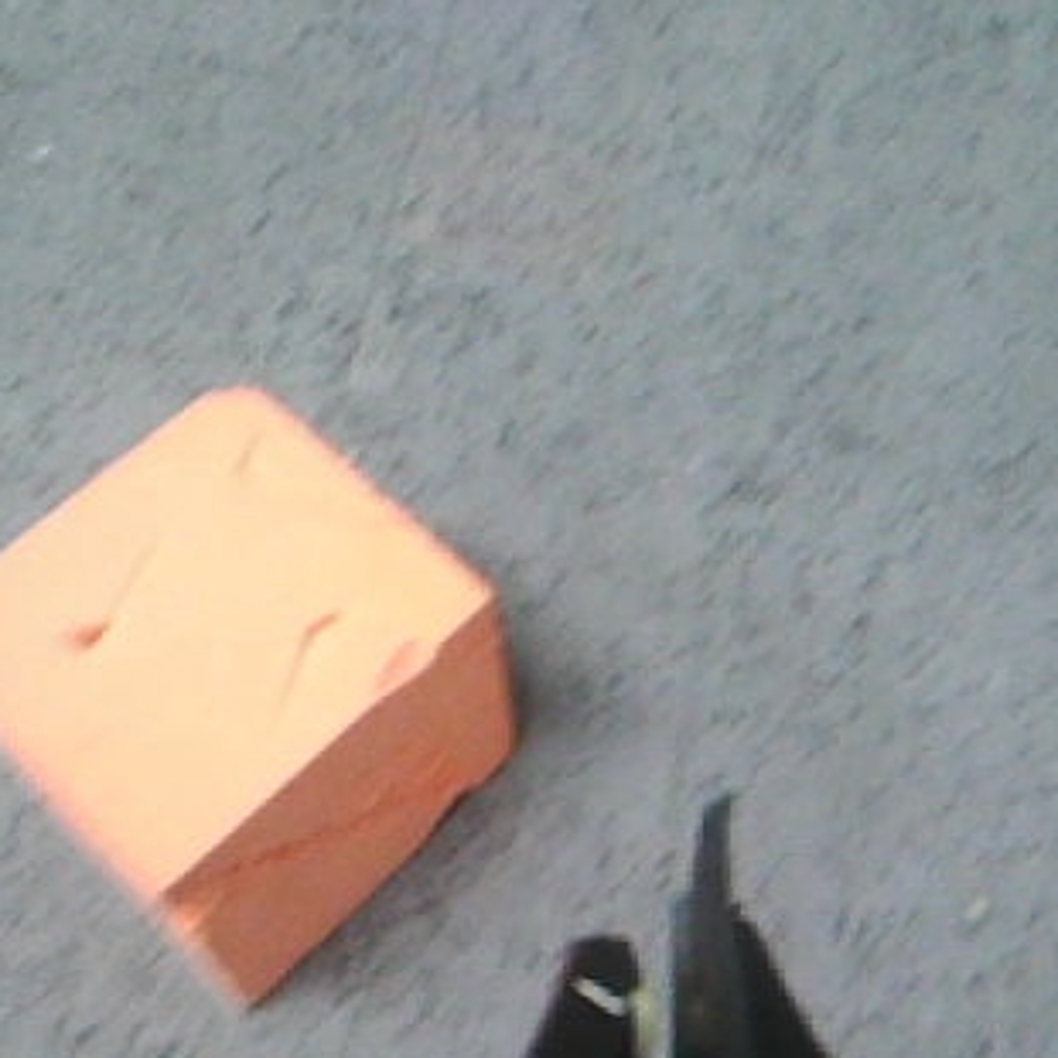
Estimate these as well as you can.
1. In this image, is the big orange cube narrower than 20 cm?
[a] Yes
[b] No
a
2. Report the depth value at the big orange cube.
[a] 24.3 cm
[b] 50.0 cm
a
